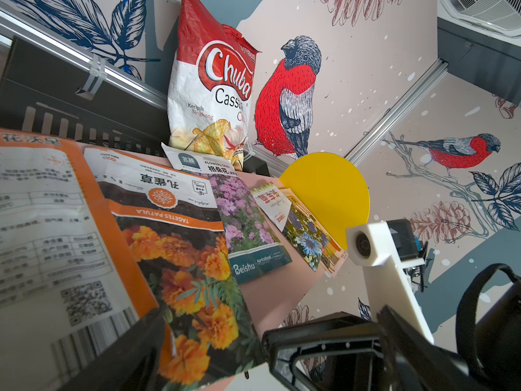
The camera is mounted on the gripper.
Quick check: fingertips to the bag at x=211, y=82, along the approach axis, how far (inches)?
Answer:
10.2 inches
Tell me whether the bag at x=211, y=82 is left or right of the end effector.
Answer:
Left
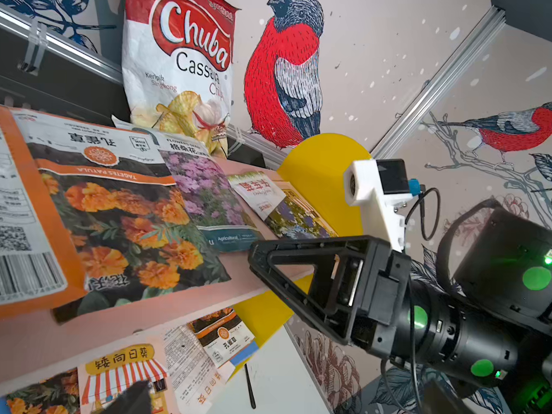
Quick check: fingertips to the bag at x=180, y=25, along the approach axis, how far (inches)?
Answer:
12.5 inches
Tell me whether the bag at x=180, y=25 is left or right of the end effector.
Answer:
Left
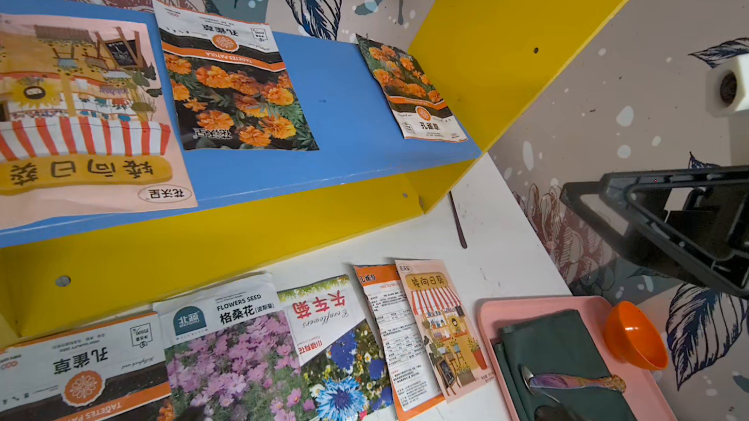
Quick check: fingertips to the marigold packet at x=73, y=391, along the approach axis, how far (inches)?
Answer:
4.7 inches
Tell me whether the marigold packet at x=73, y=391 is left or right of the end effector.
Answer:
Left
